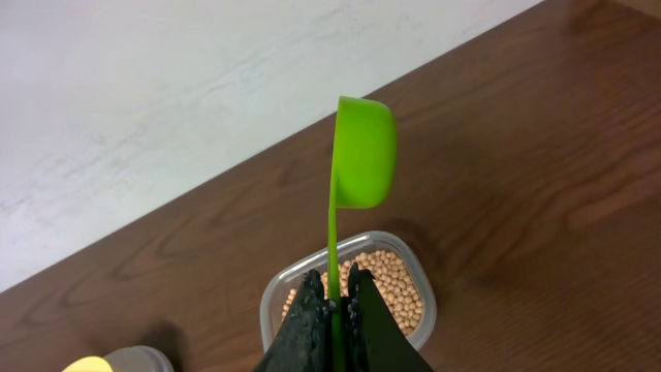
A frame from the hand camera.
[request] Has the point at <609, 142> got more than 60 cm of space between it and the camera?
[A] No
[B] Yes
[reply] A
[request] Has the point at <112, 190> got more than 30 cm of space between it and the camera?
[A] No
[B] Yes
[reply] B
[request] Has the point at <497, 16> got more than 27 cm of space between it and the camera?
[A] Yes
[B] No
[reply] A
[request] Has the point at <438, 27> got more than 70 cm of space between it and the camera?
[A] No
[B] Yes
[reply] A
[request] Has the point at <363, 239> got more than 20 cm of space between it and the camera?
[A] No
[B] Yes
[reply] B
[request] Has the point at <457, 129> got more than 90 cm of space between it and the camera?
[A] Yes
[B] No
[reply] B
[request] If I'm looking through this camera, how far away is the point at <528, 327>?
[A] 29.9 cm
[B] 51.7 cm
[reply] A
